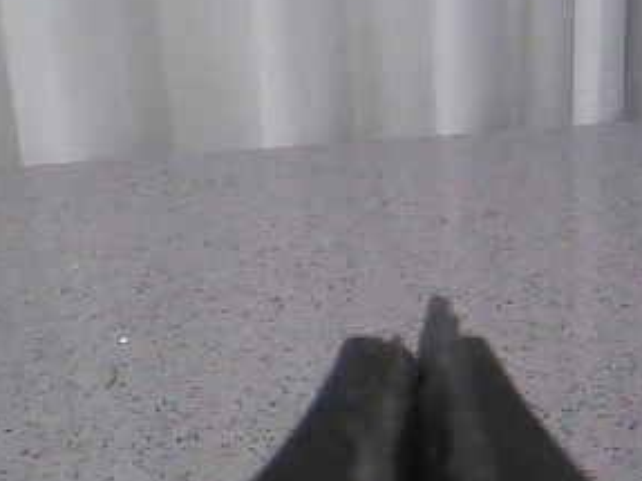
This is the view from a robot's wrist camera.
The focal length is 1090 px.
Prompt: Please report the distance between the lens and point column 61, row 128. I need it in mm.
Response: 813

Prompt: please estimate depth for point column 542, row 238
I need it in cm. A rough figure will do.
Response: 65

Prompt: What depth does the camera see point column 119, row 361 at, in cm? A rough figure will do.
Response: 55

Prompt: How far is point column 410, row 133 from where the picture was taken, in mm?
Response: 843

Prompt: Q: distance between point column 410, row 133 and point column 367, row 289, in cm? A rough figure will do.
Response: 27

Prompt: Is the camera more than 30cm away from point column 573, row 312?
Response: yes

